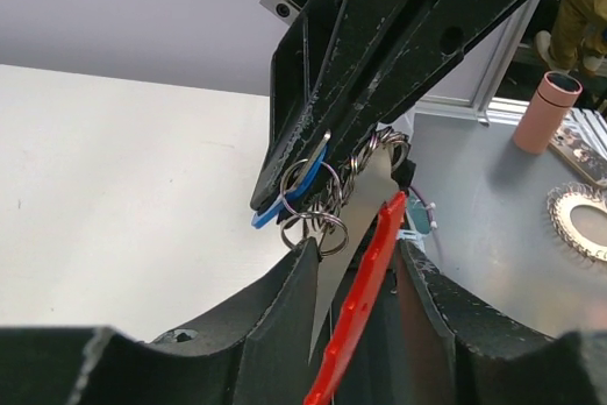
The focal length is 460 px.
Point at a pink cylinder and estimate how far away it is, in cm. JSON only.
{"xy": [547, 112], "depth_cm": 76.7}
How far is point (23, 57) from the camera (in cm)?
74.4
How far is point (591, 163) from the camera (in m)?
0.82
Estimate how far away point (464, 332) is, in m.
0.07
